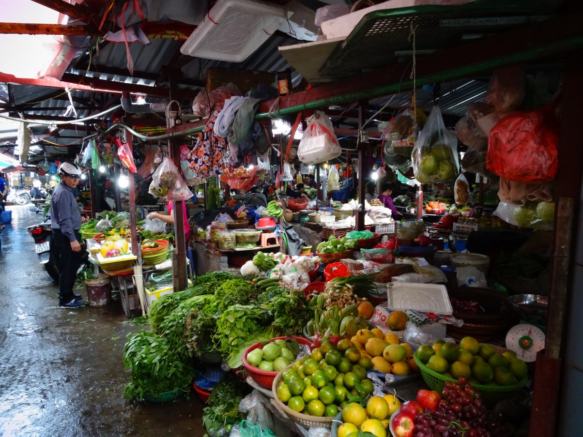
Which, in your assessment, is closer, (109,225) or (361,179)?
(361,179)

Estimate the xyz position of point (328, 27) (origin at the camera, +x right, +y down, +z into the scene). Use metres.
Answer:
(0.22, -1.13, 1.98)

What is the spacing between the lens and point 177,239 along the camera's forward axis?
4984 millimetres

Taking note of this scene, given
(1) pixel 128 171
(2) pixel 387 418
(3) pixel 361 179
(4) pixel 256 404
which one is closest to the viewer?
(2) pixel 387 418

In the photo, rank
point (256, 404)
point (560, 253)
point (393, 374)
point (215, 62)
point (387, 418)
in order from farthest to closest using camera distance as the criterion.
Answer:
1. point (215, 62)
2. point (256, 404)
3. point (393, 374)
4. point (387, 418)
5. point (560, 253)

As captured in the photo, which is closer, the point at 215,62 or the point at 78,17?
the point at 78,17

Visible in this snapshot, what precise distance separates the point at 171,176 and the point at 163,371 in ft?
8.23

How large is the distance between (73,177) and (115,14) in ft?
14.5

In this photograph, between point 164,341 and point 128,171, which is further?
point 128,171

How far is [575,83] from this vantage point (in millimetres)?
1320

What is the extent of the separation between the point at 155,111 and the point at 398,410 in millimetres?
5930

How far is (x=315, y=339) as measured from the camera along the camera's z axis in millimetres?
2756

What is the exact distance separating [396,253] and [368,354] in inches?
73.8

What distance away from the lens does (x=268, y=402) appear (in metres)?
2.62

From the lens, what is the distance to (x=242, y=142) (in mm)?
3473

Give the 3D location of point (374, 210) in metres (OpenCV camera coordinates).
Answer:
(2.28, -0.21, 9.21)

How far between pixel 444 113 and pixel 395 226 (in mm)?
2839

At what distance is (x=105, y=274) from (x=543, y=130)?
709 centimetres

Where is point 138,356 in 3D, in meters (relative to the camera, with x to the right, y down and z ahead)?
(-1.62, 1.47, 3.54)

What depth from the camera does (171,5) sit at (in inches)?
104

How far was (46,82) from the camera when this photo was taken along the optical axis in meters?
4.41

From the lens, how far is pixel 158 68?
490 centimetres

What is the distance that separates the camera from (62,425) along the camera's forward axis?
3.32m
